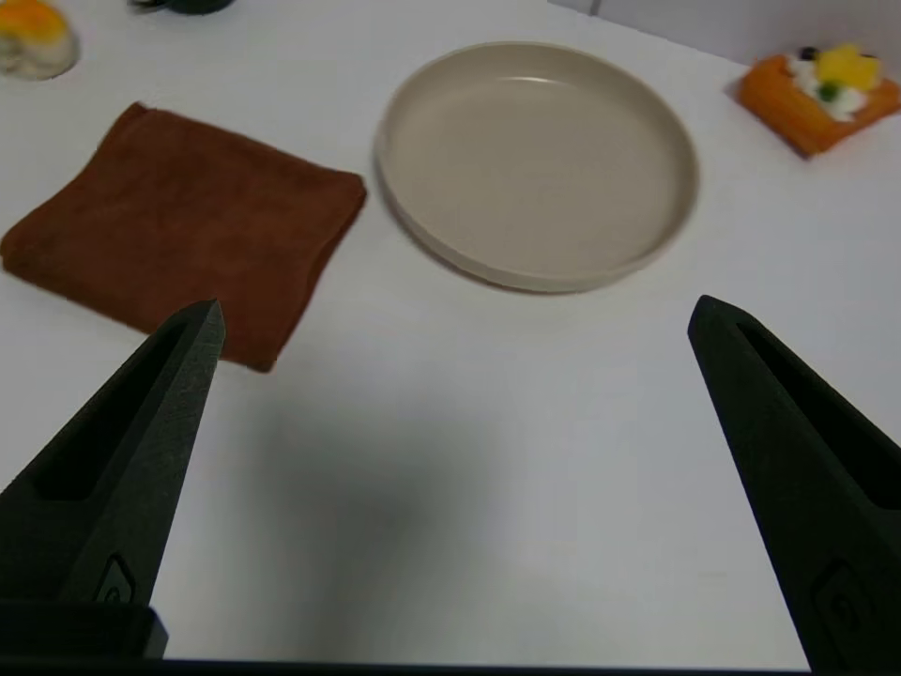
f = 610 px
the towel at x=198, y=217 physical width: 180 mm
